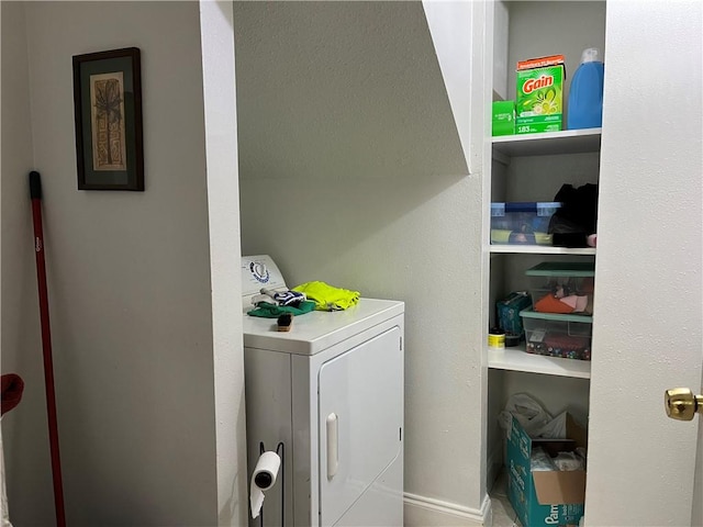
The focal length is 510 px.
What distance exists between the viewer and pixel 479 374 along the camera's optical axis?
6.40 feet

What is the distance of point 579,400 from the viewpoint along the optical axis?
2350 millimetres

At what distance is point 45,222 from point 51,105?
321 millimetres

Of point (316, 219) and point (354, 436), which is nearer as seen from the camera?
point (354, 436)

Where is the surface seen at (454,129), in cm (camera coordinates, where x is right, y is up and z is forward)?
(34, 45, 169)

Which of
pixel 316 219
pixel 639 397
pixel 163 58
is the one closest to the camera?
pixel 163 58

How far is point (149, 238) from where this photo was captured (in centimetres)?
128

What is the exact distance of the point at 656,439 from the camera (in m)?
1.71

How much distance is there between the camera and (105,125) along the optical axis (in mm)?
1290

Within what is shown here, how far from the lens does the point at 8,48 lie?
134 cm

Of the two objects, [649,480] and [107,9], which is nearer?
[107,9]

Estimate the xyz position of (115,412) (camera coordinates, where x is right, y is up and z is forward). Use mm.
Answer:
(-654, -413, 1401)

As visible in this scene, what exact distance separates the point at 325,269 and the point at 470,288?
62 cm

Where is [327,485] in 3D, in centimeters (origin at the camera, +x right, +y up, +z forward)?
(-7, -63, 144)

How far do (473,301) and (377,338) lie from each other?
45 centimetres

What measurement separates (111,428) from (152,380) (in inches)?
8.9

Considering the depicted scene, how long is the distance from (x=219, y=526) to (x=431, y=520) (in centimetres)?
111

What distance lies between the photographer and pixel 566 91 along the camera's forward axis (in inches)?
86.4

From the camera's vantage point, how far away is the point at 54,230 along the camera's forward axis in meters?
1.42

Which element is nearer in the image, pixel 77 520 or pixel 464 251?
pixel 77 520

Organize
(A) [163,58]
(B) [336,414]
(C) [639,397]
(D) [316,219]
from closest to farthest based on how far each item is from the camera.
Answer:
(A) [163,58]
(B) [336,414]
(C) [639,397]
(D) [316,219]

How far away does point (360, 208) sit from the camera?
81.8 inches

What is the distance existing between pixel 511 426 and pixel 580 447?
30 cm
